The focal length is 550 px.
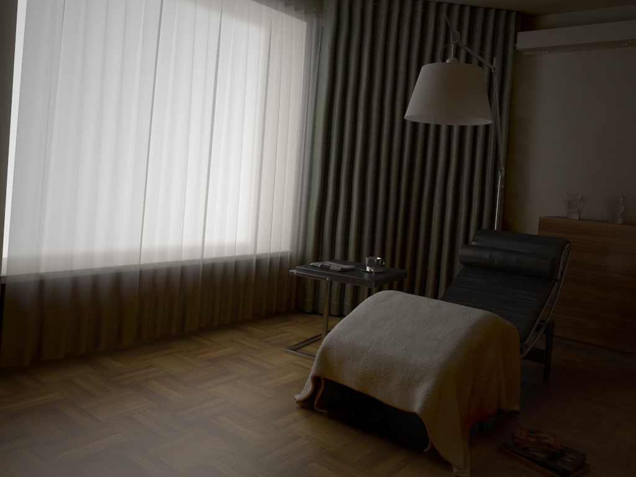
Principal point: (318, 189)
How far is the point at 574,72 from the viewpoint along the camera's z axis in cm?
421

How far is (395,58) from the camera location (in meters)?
4.28

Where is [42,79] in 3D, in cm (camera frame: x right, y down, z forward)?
(-134, -53, 266)

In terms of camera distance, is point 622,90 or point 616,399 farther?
point 622,90

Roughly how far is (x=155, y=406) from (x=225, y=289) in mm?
1289

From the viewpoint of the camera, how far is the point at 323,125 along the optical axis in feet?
13.6

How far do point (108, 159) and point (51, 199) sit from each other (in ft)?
1.19

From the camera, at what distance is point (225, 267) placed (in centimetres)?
367

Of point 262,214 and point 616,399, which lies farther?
point 262,214

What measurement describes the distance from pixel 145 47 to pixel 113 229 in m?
1.02

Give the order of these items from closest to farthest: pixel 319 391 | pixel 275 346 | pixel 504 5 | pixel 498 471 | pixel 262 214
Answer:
pixel 498 471 < pixel 319 391 < pixel 275 346 < pixel 262 214 < pixel 504 5

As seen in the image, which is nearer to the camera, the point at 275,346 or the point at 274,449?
the point at 274,449

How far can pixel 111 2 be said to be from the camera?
115 inches

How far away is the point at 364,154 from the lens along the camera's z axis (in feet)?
14.0

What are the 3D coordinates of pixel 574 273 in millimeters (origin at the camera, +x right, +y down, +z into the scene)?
(1756, 579, 3761)

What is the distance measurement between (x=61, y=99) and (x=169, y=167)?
28.1 inches

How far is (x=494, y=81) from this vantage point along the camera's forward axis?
139 inches

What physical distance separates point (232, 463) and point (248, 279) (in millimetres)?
1855

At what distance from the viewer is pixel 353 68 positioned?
4153mm

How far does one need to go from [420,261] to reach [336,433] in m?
2.22

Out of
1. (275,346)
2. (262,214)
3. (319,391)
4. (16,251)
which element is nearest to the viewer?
(319,391)

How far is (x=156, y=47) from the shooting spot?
10.2 ft

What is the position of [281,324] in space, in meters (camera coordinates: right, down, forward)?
(-0.26, 0.96, 3.89)
